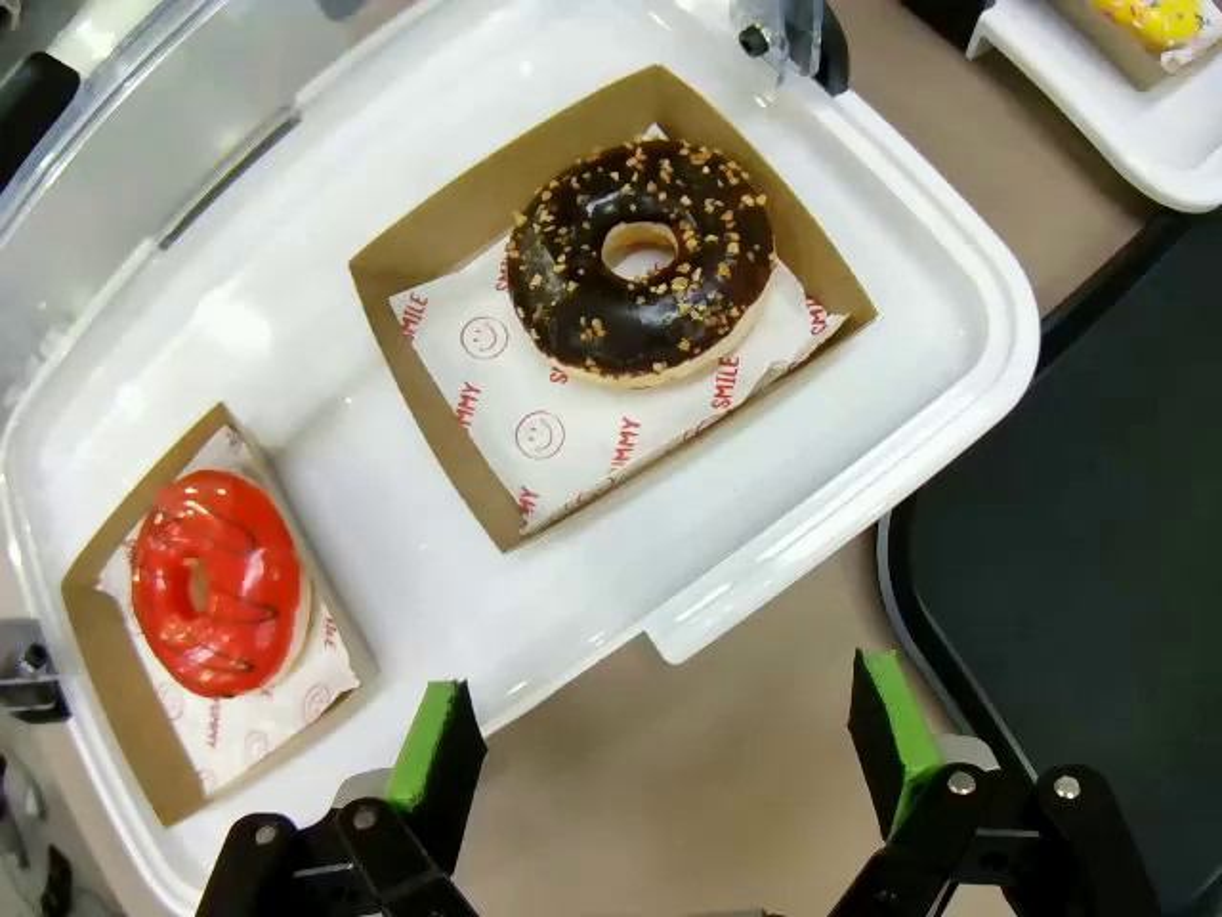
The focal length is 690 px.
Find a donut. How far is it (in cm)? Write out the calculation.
Position in the image: (634, 333)
Endpoints: (511, 299), (769, 229)
Span in the image = sqrt((769 - 511)**2 + (299 - 229)**2) = 267 px
Actual span ~ 9.0 cm
Distance = focal length * actual span / span in the image = 690 * 9.0 / 267 = 23.3 cm
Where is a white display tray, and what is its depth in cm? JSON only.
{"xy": [239, 316], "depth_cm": 28.5}
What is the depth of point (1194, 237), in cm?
22.1
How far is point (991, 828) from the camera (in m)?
0.086
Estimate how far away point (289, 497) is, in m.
0.267
